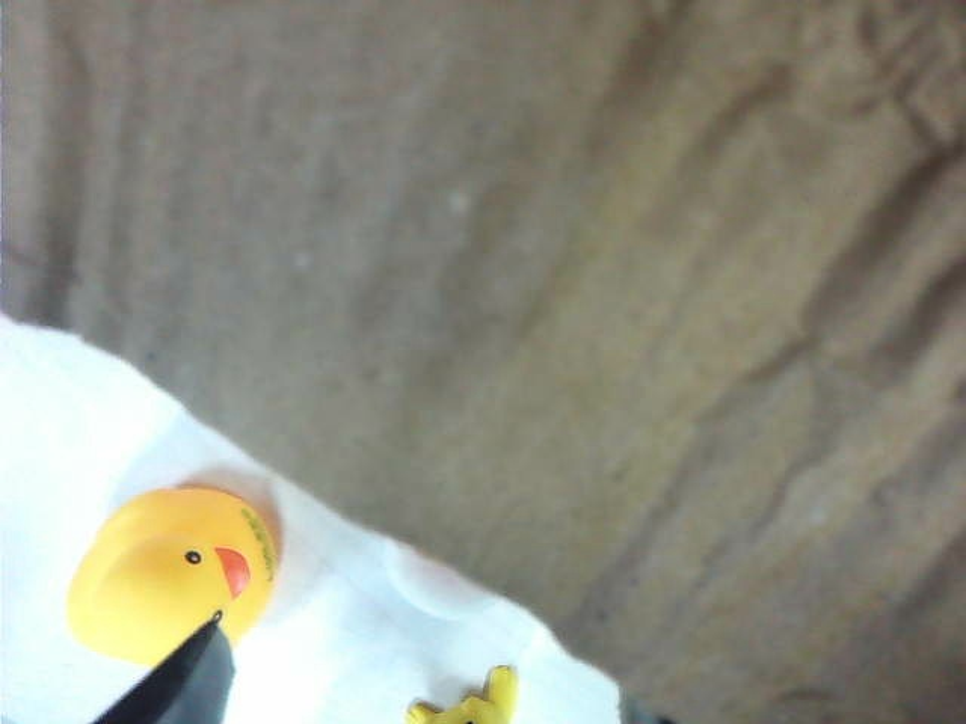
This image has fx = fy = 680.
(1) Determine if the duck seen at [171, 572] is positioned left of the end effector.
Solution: yes
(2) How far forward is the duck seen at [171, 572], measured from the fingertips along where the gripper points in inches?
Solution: 1.6
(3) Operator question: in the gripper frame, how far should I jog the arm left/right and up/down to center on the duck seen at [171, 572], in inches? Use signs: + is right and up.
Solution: (-2.4, -1.4)
